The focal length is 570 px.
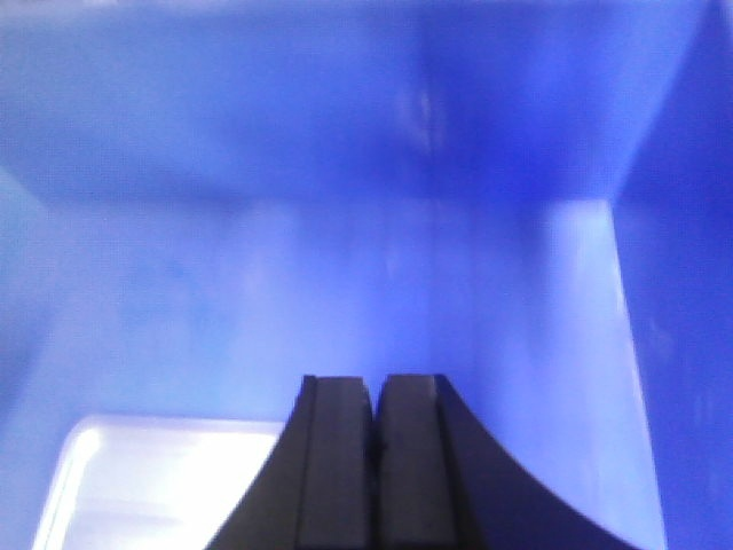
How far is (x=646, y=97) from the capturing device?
28.2 cm

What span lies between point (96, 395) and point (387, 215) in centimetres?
21.7

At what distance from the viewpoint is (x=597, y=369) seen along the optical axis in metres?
0.324

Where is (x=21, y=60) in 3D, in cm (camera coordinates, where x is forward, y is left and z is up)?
(30.8, 18.6, 10.6)

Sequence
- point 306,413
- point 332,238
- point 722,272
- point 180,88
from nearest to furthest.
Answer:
point 306,413 < point 722,272 < point 180,88 < point 332,238

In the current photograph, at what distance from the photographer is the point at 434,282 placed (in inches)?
14.18

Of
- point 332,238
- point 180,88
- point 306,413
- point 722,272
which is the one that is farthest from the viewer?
point 332,238

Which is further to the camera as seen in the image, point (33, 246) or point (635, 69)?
point (33, 246)

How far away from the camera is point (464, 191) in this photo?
1.217ft

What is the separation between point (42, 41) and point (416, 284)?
0.812 ft

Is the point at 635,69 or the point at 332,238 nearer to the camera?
the point at 635,69

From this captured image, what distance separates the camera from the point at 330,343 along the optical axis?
345 mm

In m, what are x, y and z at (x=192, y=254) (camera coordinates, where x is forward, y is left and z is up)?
(0.400, 0.122, 0.001)

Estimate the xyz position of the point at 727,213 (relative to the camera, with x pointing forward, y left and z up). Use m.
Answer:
(0.216, -0.137, 0.016)

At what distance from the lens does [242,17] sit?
0.269 metres

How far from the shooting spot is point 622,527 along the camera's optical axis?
27.7 cm

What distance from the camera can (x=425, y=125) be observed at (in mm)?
320

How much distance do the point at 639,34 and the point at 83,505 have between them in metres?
0.373

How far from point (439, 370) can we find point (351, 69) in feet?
0.559

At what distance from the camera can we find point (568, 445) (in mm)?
305

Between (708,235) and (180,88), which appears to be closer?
(708,235)

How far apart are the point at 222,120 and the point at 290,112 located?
0.141ft

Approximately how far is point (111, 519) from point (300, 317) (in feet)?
0.492
